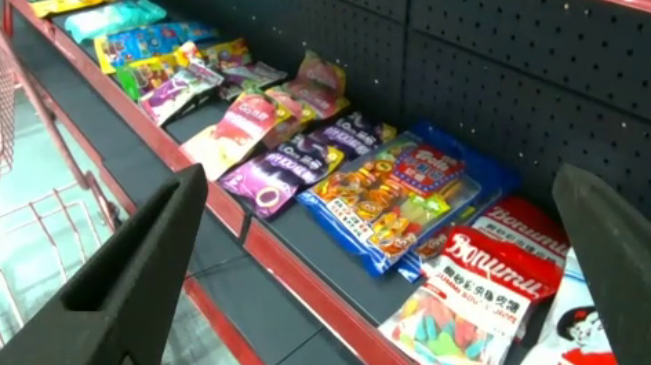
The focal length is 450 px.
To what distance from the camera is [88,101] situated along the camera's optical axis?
5.204ft

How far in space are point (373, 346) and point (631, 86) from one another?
372 mm

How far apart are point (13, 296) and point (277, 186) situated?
93.0 centimetres

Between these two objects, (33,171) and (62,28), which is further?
(33,171)

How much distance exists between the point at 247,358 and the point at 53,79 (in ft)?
4.547

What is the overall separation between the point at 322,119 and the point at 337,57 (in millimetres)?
118

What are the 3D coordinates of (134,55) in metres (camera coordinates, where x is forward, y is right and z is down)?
(0.924, -0.375, -0.249)

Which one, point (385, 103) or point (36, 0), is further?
point (36, 0)

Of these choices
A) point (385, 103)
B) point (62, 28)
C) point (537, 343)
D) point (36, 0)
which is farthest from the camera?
point (36, 0)

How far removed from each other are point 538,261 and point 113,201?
119.2 centimetres

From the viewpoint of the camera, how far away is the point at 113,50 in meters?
0.928

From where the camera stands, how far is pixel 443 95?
0.645 metres

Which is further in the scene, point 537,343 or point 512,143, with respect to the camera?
point 512,143

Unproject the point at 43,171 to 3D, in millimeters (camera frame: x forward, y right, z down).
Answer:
(1530, -918, -34)

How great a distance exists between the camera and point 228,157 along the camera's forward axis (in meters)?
0.686

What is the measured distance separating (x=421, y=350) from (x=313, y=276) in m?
0.152

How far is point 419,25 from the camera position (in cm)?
61.6

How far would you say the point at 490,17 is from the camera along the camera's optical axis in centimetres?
52.9

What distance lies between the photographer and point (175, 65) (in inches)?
35.69

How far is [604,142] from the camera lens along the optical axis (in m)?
0.492

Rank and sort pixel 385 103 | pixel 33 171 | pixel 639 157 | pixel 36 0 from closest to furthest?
pixel 639 157 → pixel 385 103 → pixel 36 0 → pixel 33 171

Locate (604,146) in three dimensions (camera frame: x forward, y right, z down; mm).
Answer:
(494, 310, -39)

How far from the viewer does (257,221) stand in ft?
1.956
